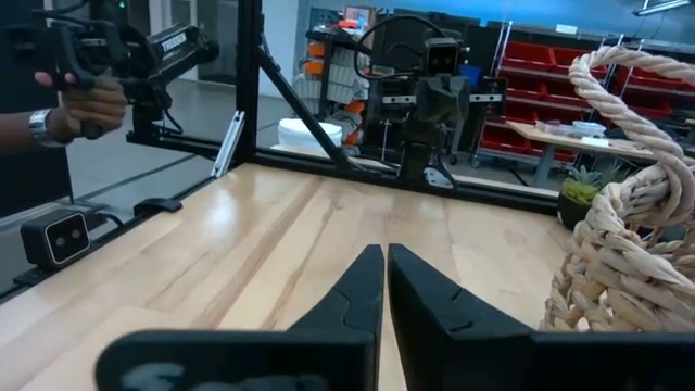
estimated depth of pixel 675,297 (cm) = 10
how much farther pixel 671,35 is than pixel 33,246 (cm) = 335
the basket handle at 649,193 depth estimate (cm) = 18
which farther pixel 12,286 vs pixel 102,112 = pixel 102,112
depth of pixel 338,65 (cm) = 243
